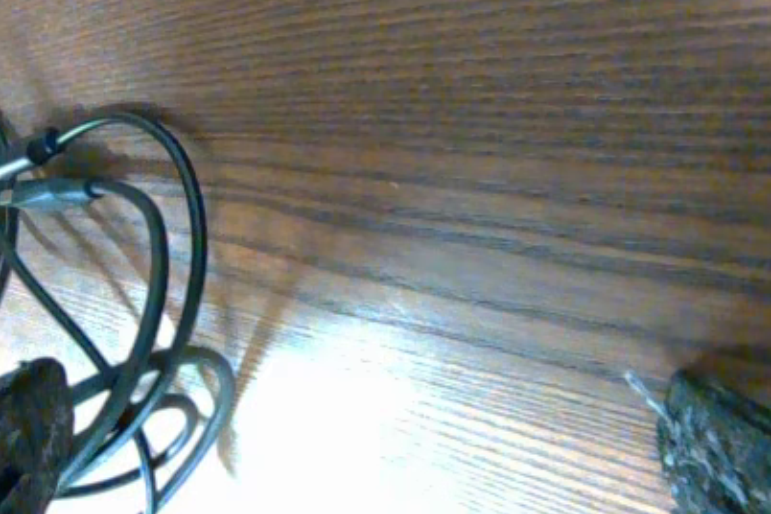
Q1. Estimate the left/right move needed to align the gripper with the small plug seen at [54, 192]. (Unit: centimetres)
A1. 9.5 centimeters to the left.

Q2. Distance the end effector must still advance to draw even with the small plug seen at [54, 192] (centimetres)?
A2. Roughly 9.0 centimeters.

